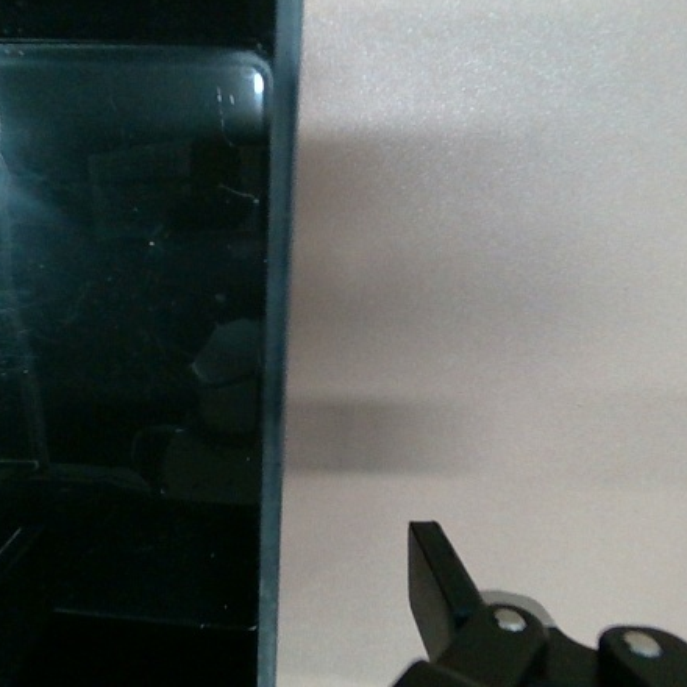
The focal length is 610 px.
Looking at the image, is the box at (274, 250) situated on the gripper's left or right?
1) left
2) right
2
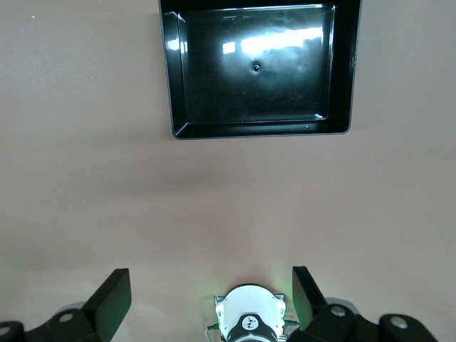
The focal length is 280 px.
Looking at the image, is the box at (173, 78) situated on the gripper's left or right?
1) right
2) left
2
